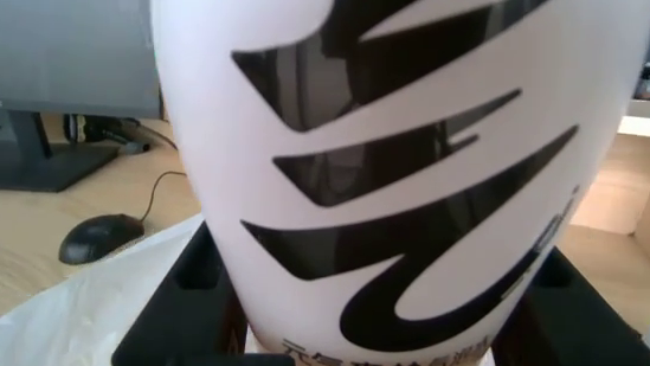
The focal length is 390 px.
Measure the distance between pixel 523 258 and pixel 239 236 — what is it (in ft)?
0.154

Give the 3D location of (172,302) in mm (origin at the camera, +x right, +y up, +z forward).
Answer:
(-31, -24, 78)

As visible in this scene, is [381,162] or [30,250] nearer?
[381,162]

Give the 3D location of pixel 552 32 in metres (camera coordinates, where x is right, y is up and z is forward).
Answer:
(0.026, 0.017, 0.044)

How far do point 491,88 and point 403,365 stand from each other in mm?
53

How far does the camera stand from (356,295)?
0.206ft

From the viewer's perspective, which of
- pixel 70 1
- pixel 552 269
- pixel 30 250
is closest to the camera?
pixel 552 269

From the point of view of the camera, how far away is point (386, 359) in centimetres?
7.1

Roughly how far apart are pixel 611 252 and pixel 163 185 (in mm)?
616

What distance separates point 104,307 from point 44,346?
0.044m

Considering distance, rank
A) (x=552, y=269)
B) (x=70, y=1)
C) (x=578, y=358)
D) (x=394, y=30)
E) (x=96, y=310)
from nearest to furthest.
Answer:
(x=394, y=30)
(x=578, y=358)
(x=552, y=269)
(x=96, y=310)
(x=70, y=1)

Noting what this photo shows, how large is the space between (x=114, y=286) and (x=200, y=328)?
213 mm

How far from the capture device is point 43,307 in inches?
8.15

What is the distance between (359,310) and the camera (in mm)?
65

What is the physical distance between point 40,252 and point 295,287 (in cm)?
48.6

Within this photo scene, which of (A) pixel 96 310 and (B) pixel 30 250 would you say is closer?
(A) pixel 96 310

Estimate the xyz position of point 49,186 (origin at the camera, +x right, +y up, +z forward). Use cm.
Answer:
(-39.4, -0.5, 56.2)

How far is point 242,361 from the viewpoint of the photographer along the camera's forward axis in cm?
6.4

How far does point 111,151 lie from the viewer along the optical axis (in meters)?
0.687

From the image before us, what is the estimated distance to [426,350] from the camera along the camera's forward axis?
71mm

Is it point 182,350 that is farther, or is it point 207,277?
point 207,277

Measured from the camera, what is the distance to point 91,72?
0.562 metres

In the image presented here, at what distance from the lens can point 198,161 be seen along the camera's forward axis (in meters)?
0.061
